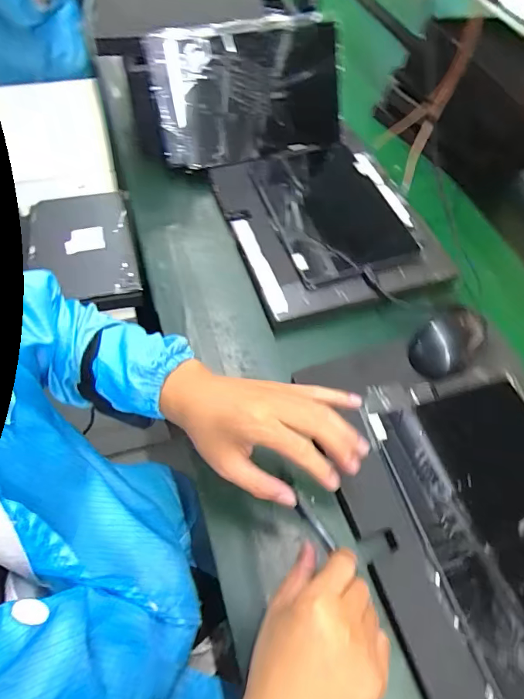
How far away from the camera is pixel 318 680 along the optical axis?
11.69 inches

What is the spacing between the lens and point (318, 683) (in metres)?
0.296

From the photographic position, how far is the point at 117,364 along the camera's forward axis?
38.9 cm

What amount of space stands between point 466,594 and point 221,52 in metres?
0.684

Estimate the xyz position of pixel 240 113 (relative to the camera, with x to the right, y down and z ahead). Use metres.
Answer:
(-0.031, -0.346, 0.632)

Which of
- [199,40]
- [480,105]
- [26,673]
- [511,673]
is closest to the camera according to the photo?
[26,673]

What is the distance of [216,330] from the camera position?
53.6cm

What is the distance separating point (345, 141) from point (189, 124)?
24.1cm

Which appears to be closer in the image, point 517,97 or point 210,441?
point 210,441

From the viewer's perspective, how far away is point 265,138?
25.56 inches

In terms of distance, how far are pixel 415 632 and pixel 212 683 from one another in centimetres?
24.9

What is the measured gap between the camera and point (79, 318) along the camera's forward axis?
0.432 meters

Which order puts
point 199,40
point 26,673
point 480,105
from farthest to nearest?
point 480,105
point 199,40
point 26,673

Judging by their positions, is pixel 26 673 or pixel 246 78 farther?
pixel 246 78

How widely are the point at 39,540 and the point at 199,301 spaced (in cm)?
33.8

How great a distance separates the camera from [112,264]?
69.3 cm

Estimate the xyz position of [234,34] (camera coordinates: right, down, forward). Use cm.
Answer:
(-3.6, -41.7, 57.0)

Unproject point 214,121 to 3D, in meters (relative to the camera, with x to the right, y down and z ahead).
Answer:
(-0.070, -0.333, 0.630)

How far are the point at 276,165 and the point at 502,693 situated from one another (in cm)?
65.2

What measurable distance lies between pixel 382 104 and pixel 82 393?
0.696 metres

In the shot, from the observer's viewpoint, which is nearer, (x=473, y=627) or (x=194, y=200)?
(x=473, y=627)

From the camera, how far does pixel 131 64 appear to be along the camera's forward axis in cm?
59.8

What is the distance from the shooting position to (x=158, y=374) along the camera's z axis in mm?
385
